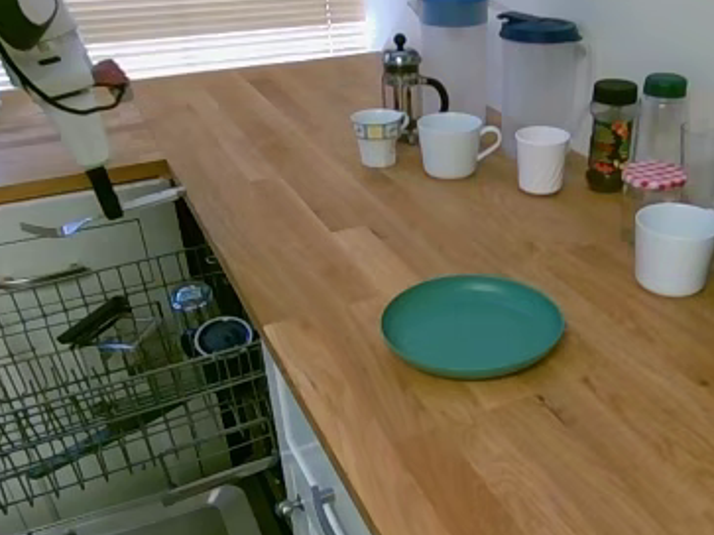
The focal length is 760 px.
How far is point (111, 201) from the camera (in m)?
0.951
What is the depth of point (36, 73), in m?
0.787
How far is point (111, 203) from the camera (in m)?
0.952
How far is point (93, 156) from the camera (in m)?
0.831
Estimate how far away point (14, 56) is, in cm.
80.4
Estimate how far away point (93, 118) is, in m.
0.816
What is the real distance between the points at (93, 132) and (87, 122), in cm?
1.1
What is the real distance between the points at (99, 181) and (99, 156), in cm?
10.2
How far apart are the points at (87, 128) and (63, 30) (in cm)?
10.8
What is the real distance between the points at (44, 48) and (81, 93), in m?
0.061
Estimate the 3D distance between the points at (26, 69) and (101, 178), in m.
0.159
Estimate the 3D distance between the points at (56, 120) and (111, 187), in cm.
14.6
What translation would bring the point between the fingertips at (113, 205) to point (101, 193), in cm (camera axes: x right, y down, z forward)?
-0.2, -1.0, -2.8
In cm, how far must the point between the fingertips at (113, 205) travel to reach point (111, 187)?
3.2
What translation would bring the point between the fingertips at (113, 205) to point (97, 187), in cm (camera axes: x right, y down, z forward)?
-0.3, -1.6, -3.5
